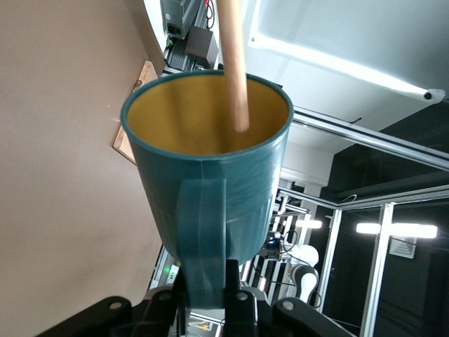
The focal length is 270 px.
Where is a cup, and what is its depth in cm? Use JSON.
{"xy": [209, 175], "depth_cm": 10.6}
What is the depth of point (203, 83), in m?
0.156
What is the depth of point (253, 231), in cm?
14.4
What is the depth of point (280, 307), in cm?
10.8
